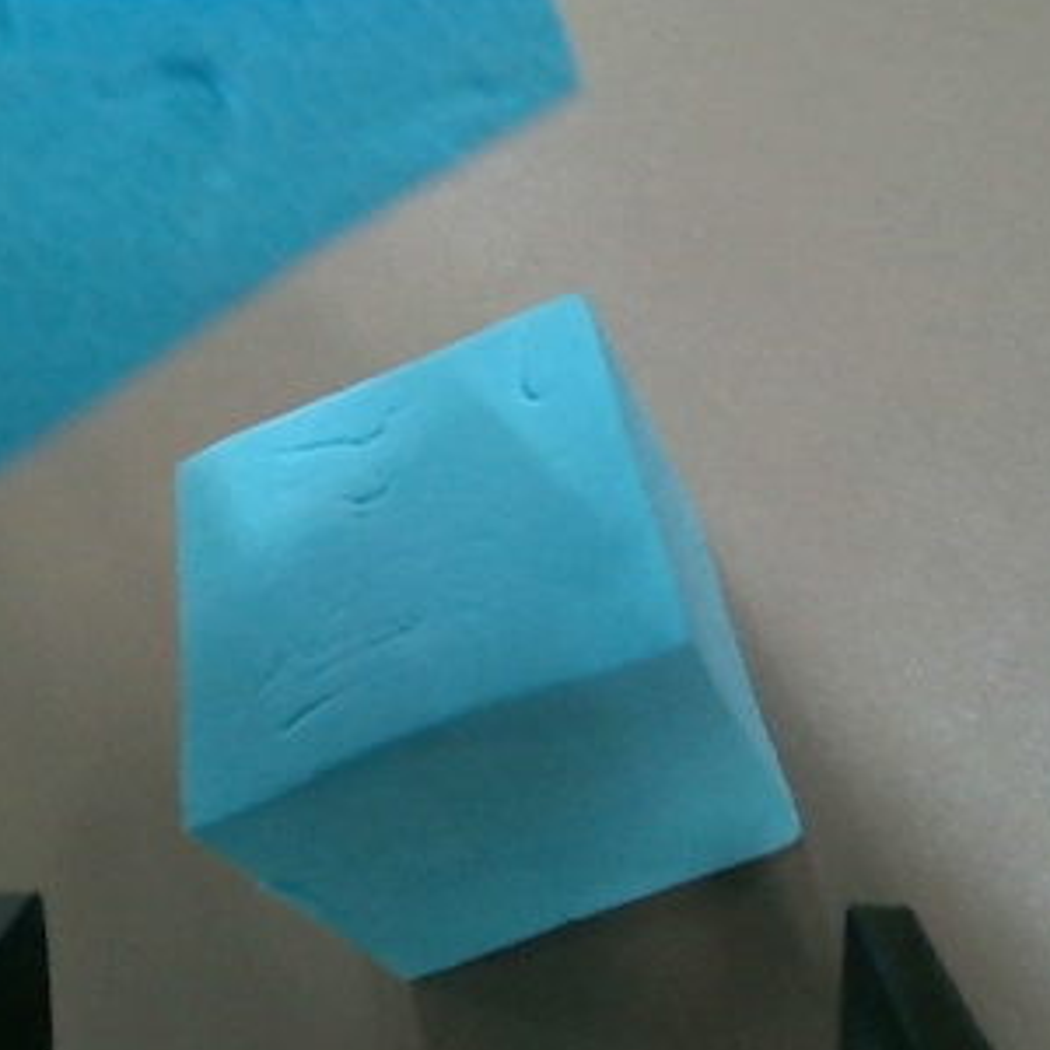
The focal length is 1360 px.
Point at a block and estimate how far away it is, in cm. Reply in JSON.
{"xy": [474, 729], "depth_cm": 15.5}
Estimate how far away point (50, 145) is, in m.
0.121
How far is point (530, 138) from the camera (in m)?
0.308
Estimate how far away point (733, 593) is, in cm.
22.1
